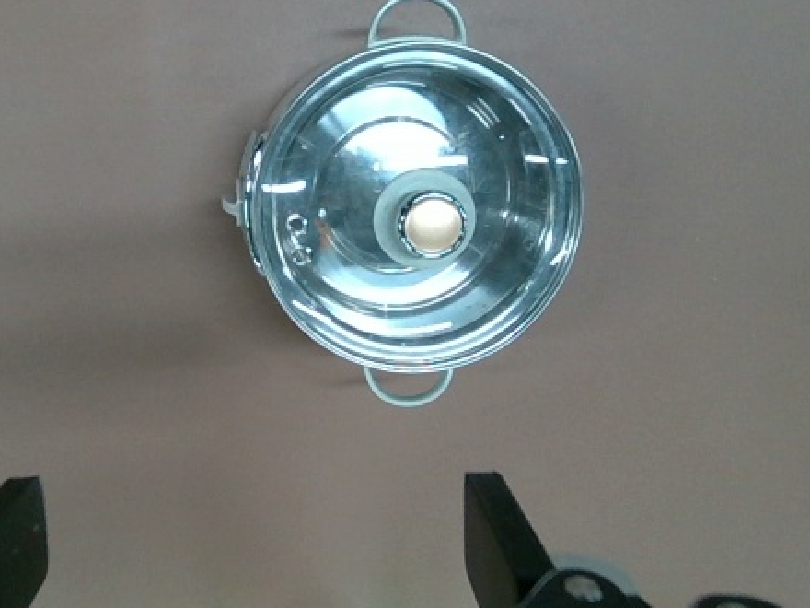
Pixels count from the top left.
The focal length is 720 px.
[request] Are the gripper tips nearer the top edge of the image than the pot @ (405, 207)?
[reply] no
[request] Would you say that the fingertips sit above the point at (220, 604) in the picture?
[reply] yes
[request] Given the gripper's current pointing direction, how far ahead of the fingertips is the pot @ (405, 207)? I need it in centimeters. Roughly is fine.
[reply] 31
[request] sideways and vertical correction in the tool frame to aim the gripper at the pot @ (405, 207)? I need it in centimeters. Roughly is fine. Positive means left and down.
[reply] -8, -4
